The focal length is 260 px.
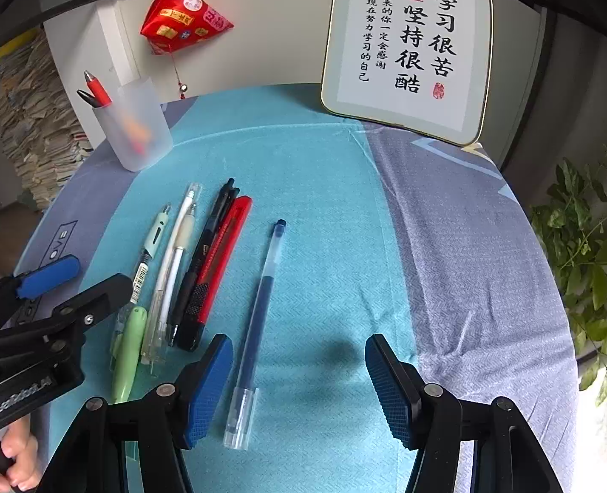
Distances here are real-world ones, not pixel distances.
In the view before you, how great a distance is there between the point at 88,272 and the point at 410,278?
25.1 cm

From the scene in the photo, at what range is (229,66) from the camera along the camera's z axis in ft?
1.69

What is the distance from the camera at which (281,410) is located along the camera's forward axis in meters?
0.11

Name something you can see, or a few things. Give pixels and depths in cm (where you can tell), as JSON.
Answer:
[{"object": "plant", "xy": [590, 244]}, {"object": "frosted cup", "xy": [135, 125], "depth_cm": 21.2}, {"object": "red utility knife", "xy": [222, 252], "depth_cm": 16.4}, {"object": "blue pen", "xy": [259, 312], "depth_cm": 13.9}, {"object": "framed calligraphy board", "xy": [407, 52]}, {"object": "red pen", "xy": [98, 89]}]

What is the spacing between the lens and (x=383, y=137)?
0.25 m

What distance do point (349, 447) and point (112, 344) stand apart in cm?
15.1

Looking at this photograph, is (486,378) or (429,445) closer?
(429,445)

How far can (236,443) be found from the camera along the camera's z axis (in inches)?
3.90

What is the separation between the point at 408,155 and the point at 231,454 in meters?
0.27

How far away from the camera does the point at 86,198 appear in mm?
235

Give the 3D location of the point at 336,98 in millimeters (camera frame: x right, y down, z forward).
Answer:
(39, -178, 276)

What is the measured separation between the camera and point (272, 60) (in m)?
0.51

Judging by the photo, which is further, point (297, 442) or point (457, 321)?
point (457, 321)

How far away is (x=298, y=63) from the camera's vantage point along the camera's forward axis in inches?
20.10

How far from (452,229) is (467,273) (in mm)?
39

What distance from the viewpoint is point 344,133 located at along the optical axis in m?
0.26

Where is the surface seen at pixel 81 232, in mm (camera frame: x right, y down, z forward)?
(-228, -21, 199)

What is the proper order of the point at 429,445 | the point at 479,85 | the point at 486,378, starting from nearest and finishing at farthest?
the point at 429,445, the point at 486,378, the point at 479,85
